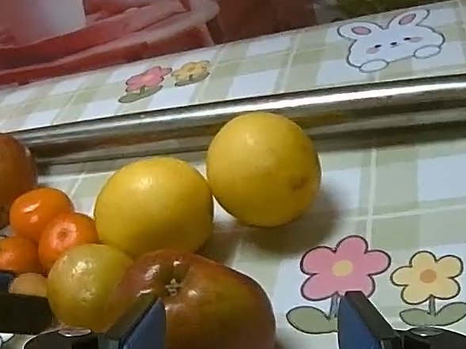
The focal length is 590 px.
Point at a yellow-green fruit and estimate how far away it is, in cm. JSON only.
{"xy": [263, 165], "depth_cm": 26.9}
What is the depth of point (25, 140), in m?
0.409
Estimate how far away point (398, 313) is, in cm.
23.4
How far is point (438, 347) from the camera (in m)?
0.092
